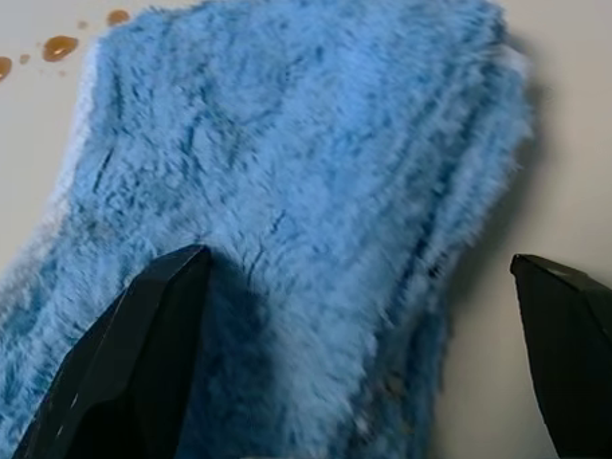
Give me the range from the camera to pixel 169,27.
roughly 14.5 centimeters
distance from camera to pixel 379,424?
roughly 10.1 centimeters
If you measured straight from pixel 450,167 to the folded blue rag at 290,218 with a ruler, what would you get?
roughly 3.6 centimeters
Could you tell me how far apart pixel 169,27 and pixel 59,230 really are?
roughly 6.2 centimeters
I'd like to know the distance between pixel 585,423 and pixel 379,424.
roughly 3.6 centimeters
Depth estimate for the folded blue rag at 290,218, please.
roughly 11.6 centimeters
